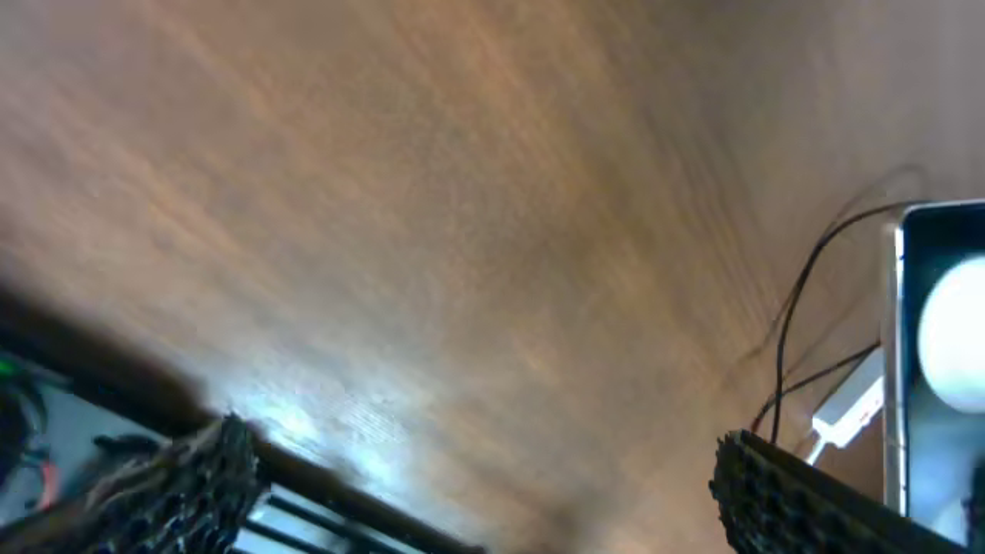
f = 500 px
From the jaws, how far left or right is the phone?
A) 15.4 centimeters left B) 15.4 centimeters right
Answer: B)
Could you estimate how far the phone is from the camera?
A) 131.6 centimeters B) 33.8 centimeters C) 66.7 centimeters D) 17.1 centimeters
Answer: D)
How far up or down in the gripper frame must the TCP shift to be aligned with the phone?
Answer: 0.2 centimeters up
